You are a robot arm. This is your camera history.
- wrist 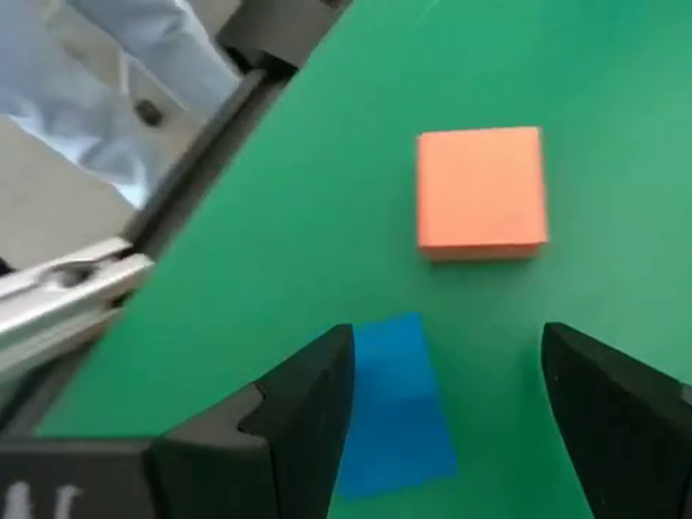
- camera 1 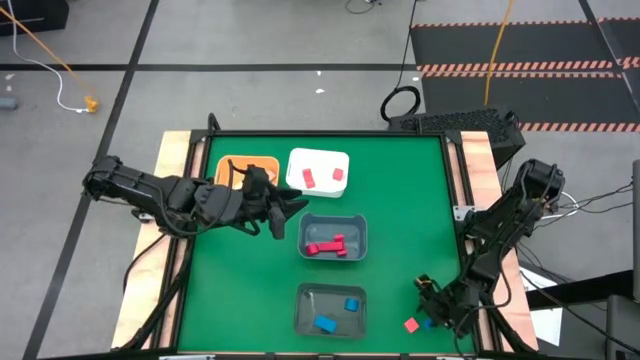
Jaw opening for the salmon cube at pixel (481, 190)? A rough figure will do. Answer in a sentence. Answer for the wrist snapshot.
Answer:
The width of the salmon cube at pixel (481, 190) is 3 cm.
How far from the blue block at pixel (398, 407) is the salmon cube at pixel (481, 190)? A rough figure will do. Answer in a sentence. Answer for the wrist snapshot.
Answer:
The vector from the salmon cube at pixel (481, 190) to the blue block at pixel (398, 407) has a length of 6 cm.
